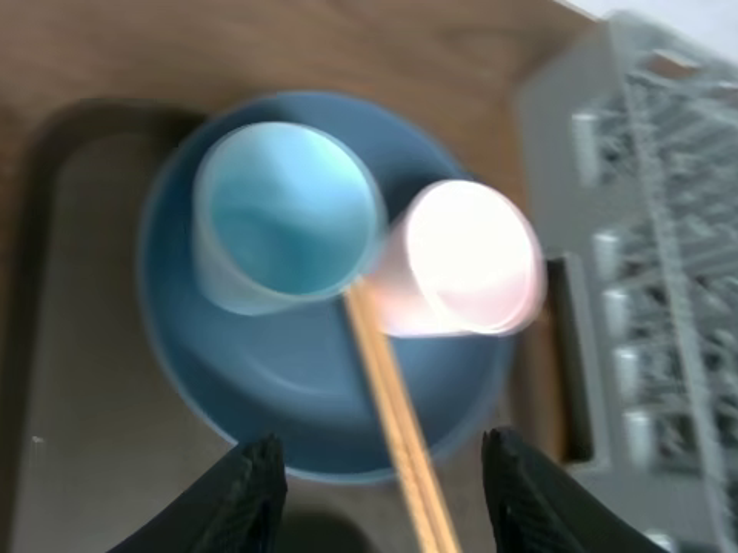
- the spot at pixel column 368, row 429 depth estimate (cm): 27
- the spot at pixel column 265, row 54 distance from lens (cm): 33
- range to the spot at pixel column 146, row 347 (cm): 25
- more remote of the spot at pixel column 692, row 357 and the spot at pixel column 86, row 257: spot at pixel column 692, row 357
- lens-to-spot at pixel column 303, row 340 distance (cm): 28
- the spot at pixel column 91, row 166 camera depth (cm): 26
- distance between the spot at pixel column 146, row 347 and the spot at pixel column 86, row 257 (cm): 5
